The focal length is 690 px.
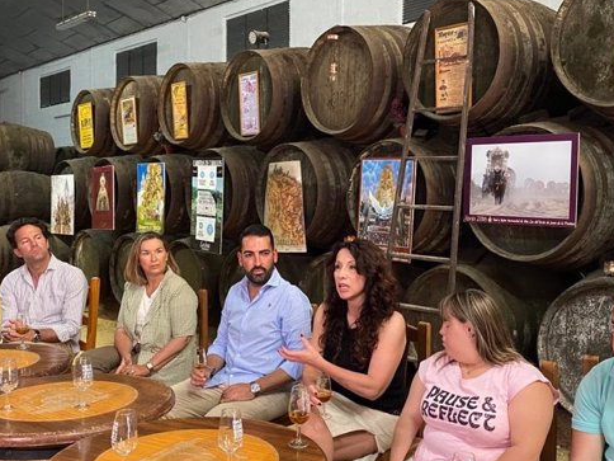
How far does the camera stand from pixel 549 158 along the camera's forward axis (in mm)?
3593

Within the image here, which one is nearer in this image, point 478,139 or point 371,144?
point 478,139

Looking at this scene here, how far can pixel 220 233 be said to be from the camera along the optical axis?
5.76 m

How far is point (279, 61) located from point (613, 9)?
108 inches

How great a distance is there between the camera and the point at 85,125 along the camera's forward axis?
7.80 metres

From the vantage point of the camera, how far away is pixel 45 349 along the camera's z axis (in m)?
3.62

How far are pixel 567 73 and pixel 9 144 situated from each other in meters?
8.22

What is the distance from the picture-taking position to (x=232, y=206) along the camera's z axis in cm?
581

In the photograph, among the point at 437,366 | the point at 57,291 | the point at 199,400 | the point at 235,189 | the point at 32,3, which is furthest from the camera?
the point at 32,3

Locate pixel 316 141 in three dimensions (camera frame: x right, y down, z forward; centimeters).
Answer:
(8, -68, 529)

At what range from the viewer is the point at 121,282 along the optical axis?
7.02m

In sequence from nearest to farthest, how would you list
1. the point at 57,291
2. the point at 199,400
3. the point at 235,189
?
the point at 199,400 < the point at 57,291 < the point at 235,189

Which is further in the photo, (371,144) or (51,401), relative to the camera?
(371,144)

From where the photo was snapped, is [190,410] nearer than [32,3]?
Yes

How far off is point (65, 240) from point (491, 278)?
6008 mm

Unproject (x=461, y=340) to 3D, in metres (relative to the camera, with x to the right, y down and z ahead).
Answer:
(0.53, 0.38, 2.35)

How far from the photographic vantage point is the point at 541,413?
2197 mm

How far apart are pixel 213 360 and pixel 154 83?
4125 millimetres

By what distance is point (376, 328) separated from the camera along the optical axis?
2.96 meters

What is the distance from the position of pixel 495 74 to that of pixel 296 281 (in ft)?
7.47

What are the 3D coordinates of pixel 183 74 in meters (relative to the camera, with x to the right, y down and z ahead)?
(-1.10, -1.40, 6.27)

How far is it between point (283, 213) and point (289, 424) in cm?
189

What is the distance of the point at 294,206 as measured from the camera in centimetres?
516
